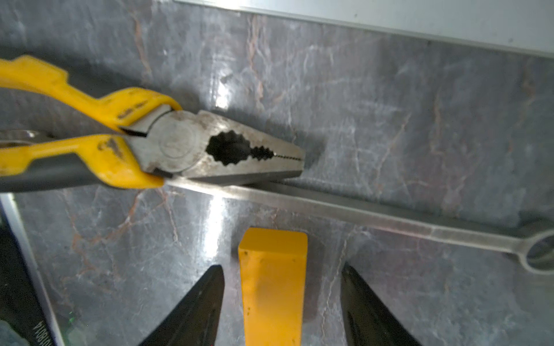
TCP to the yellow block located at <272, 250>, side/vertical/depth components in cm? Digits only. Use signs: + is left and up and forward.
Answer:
(0.3, 2.3, -0.5)
